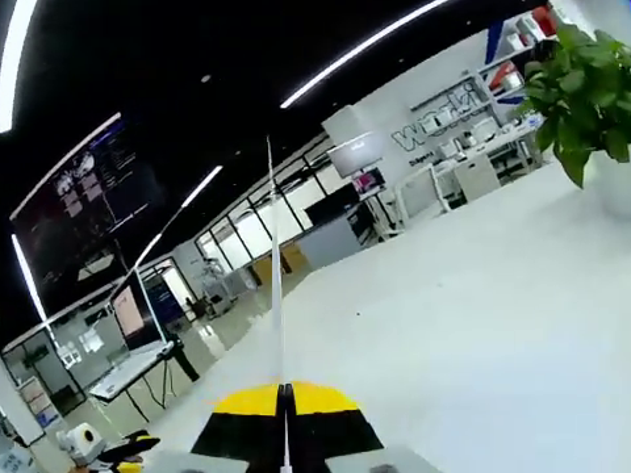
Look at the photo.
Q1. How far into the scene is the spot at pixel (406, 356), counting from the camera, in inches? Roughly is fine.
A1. It's 15 inches away.

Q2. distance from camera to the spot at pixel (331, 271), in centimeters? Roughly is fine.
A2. Maybe 120 centimeters.

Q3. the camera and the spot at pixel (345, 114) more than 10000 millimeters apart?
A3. no

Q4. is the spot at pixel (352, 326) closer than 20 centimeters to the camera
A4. no

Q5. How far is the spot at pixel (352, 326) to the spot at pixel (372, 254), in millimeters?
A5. Straight line: 545 millimeters.

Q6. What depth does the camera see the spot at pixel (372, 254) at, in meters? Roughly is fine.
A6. 1.09 meters.

